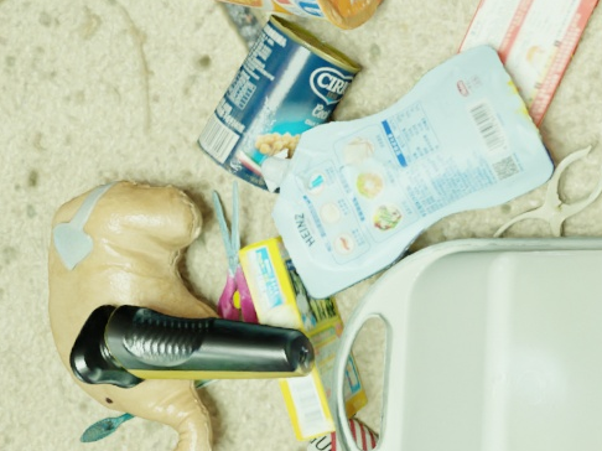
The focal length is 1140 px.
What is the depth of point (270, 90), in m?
0.784
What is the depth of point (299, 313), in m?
0.799
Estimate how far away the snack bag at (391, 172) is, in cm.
77.7
